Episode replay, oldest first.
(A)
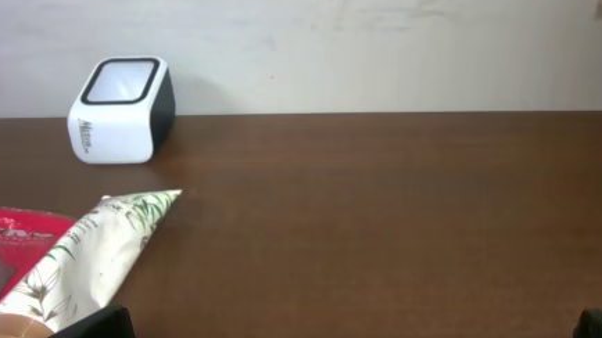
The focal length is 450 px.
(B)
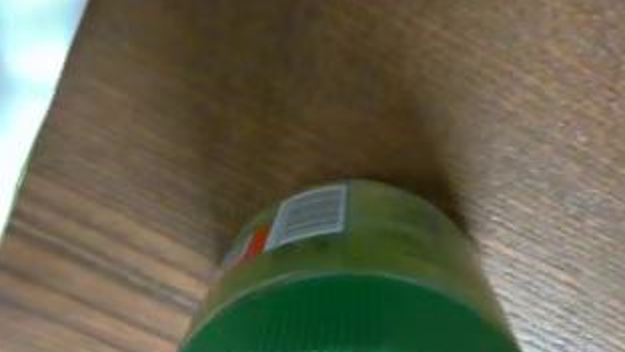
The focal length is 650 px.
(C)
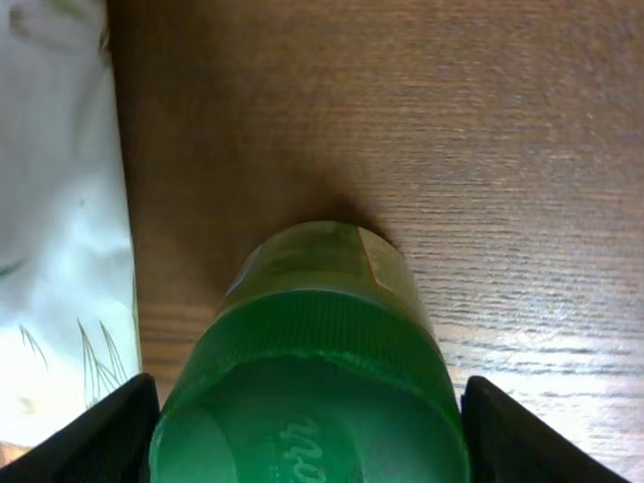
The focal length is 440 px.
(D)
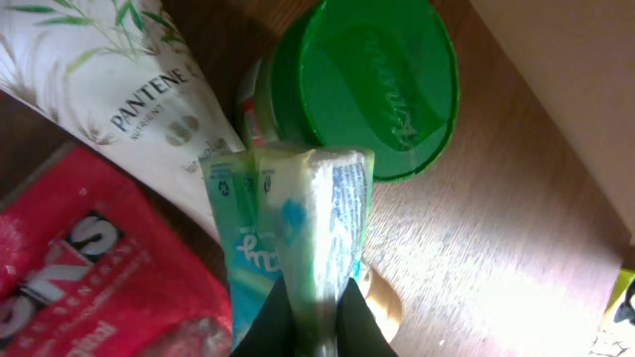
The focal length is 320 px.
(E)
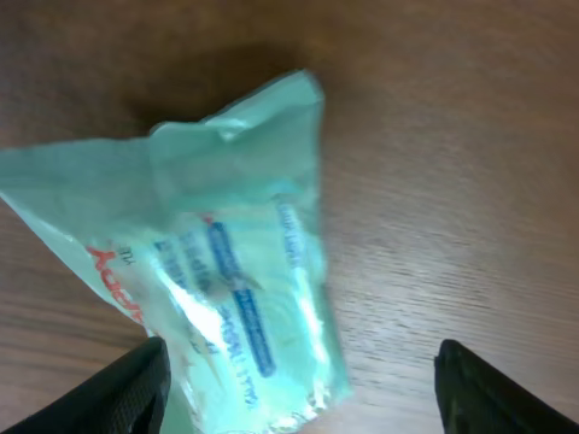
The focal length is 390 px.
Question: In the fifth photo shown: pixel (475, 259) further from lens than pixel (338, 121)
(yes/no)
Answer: yes

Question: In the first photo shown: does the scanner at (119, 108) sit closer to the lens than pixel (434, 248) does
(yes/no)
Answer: no

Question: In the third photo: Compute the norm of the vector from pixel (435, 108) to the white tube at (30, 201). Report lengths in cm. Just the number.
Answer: 12.5

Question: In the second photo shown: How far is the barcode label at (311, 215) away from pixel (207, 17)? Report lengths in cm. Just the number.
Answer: 5.3

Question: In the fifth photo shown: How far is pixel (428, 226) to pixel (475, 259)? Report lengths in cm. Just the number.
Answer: 2.6

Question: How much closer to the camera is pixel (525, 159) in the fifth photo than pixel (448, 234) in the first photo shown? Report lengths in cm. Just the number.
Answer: 25.2

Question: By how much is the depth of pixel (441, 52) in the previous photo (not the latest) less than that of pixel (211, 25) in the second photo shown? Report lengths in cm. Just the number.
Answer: 3.6

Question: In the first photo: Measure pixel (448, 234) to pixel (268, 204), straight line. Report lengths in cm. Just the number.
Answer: 17.3

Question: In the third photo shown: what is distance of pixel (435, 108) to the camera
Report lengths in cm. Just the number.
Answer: 14.2

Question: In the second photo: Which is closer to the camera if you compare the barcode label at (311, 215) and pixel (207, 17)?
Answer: barcode label at (311, 215)

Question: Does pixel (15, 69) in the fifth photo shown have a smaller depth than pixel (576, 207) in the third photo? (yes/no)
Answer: yes

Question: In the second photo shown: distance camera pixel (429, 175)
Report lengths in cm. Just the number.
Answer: 15.8

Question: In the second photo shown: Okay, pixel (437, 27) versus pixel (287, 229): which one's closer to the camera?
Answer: pixel (287, 229)

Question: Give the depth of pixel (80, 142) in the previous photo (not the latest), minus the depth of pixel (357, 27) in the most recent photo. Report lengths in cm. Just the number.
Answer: 2.2

